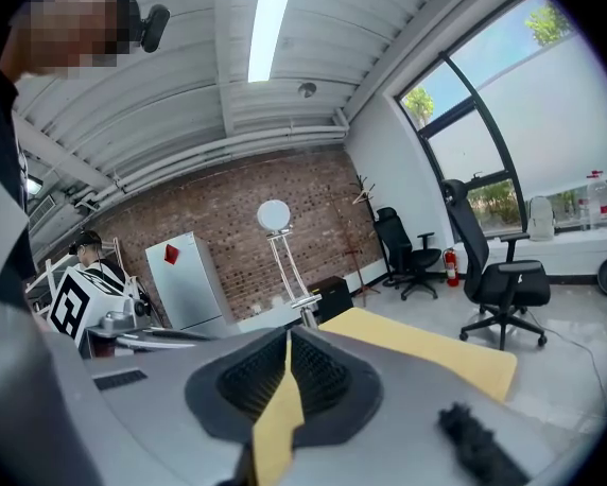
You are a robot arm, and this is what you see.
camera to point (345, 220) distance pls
about 254.4cm

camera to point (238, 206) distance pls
about 205.9cm

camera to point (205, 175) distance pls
about 195.4cm

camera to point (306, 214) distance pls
about 234.3cm

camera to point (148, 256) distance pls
about 113.0cm

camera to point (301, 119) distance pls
about 226.1cm

